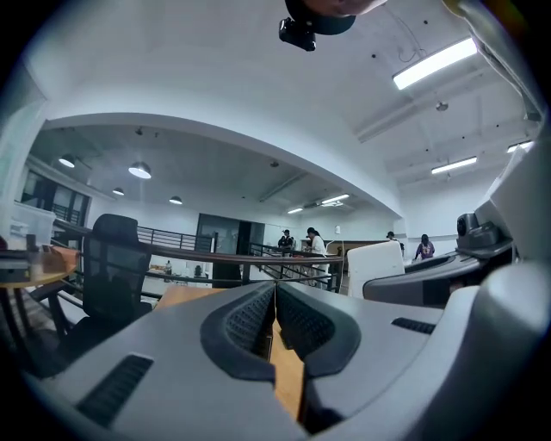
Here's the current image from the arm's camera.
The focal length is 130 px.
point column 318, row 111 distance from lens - 2.0 meters
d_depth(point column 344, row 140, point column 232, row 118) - 1.1 meters
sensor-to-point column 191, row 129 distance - 1.1 meters
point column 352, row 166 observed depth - 2.2 meters
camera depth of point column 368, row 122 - 2.2 meters
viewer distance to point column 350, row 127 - 2.5 meters
